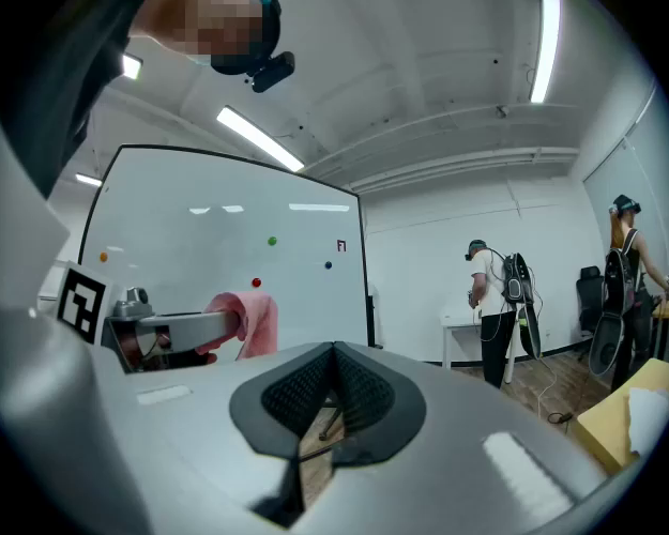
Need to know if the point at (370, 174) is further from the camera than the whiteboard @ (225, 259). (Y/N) Y
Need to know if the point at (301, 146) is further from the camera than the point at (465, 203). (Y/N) Y
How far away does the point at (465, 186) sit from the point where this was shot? around 6.1ft
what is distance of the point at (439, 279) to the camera around 6.6ft
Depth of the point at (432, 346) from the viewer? around 6.4ft
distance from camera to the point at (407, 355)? around 7.0ft
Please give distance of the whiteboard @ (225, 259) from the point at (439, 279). around 7.8ft
